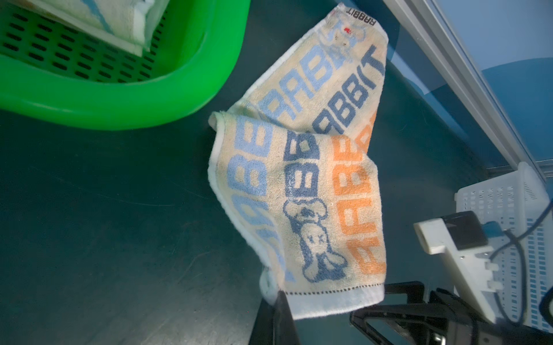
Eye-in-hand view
Carrying the green basket at 72,80 to the towel at 292,176 means a horizontal move to the right in the frame.
the depth move for the towel at 292,176 to reach the green basket at 72,80, relative to the camera, is closer
For the towel at 292,176 versus the green basket at 72,80 in the camera frame, the vertical direction is down.
